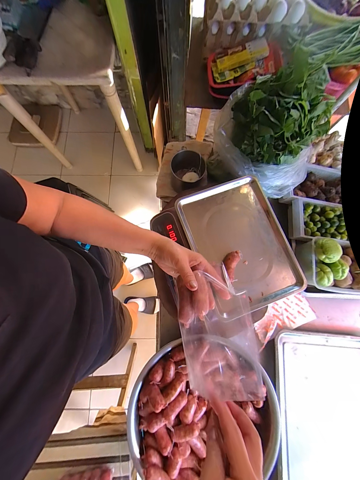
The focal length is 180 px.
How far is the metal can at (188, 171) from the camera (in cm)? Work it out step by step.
Opposite edges: (184, 149), (184, 191)
Physical size ≈ 14.9 cm
Size in the image = 191 - 149 = 42 px
Depth = focal length × physical size / size in the image = 180 × 14.9 / 42 = 63.9 cm
